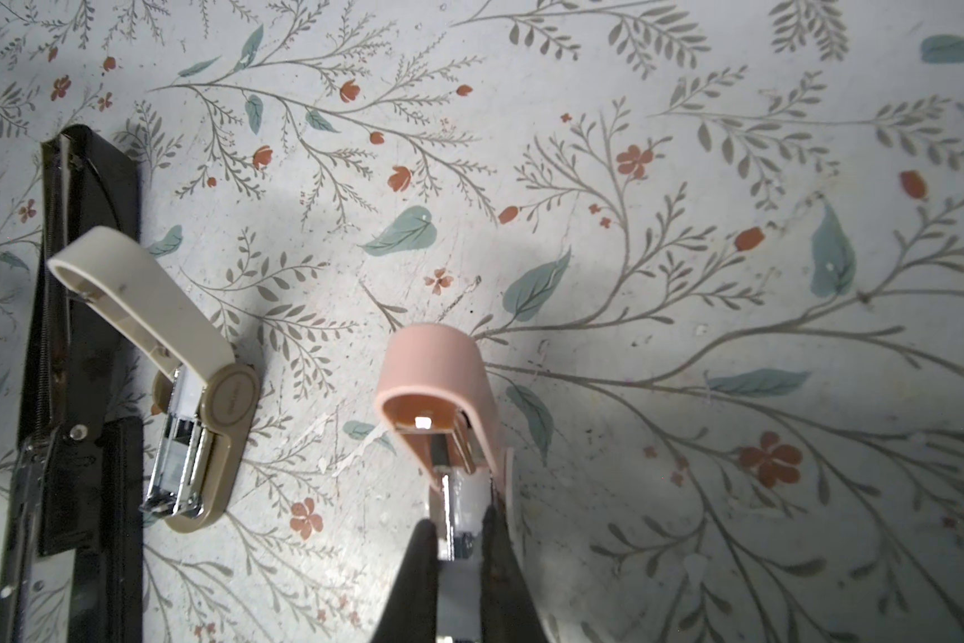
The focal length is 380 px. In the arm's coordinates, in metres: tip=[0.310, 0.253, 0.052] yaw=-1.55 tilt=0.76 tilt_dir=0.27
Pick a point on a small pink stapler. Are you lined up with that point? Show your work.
Small pink stapler: at (460, 602)
Going straight down, the gripper lands at: (470, 526)
Error right in the picture: about -0.002 m
Error up in the picture: about -0.017 m
Picture right, in the arm's axes = (cos(yaw), sin(yaw)) = (cos(-1.55), sin(-1.55)) = (0.021, -1.000)
Picture up, in the arm's axes = (-sin(yaw), cos(yaw)) = (1.000, 0.021)
Move = error right * picture right + error up * picture up = -0.002 * (0.021, -1.000) + (-0.017) * (1.000, 0.021) = (-0.017, 0.002) m
Target = tip + move = (0.310, 0.253) + (-0.017, 0.002) = (0.293, 0.255) m
Length of the move = sqrt((-0.017)^2 + 0.002^2) = 0.017 m
Lined up (within 0.02 m)? 0.017 < 0.02, so yes
